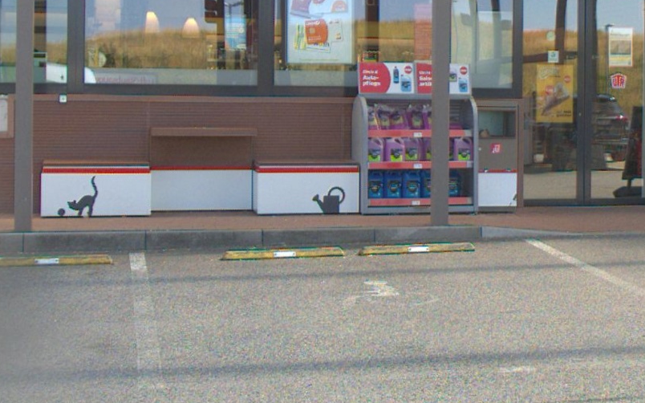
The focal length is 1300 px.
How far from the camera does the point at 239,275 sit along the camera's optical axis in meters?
10.0

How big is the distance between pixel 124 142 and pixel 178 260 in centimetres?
262

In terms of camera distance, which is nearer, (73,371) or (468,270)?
(73,371)

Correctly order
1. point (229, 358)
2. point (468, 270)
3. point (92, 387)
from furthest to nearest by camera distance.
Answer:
point (468, 270)
point (229, 358)
point (92, 387)

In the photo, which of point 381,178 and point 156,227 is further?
point 381,178

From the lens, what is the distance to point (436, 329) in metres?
7.87

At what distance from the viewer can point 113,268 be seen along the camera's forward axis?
34.0 ft

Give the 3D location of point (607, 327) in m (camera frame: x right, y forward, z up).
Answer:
(1.75, 7.95, -0.74)

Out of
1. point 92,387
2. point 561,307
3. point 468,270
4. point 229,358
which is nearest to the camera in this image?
point 92,387

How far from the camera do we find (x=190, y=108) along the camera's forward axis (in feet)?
42.6

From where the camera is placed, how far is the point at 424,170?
43.0ft

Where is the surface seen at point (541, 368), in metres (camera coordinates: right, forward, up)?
(1.16, 6.89, -0.84)

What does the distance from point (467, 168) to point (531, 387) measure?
7.02 m

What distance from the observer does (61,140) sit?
12799 mm

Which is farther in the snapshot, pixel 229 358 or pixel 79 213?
pixel 79 213

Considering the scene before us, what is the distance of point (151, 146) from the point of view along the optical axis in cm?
1294

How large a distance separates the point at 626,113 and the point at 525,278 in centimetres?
646

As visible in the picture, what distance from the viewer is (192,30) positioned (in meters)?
19.5

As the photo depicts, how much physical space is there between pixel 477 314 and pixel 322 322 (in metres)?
1.01

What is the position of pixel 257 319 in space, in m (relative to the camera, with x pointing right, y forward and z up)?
(-0.41, 8.29, -0.70)

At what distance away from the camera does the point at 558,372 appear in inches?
268

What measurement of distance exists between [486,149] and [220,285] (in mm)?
4359

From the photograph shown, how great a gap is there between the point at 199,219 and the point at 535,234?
10.3 ft
